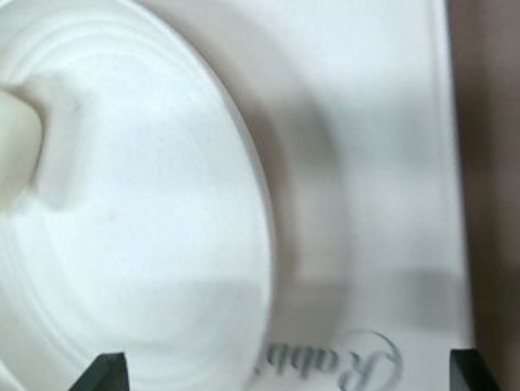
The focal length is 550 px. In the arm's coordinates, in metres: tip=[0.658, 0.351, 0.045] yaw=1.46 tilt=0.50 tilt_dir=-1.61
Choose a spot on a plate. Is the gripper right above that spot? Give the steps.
Plate: pixel (139, 260)
Going straight down, the gripper lands at: (356, 304)
Error right in the picture ≈ -0.108 m
Error up in the picture ≈ 0.001 m
Picture right, in the arm's axes = (cos(yaw), sin(yaw)) = (cos(1.46), sin(1.46)) = (0.111, 0.994)
Picture up, in the arm's axes = (-sin(yaw), cos(yaw)) = (-0.994, 0.111)
Move = error right · picture right + error up · picture up = -0.108 · (0.111, 0.994) + 0.001 · (-0.994, 0.111) = (-0.013, -0.107) m
Goal = tip + move = (0.658, 0.351) + (-0.013, -0.107) = (0.645, 0.244) m
Distance to move = √((-0.013)² + (-0.107)²) = 0.108 m
Lined up (within 0.02 m)? 0.108 ≥ 0.02, so no
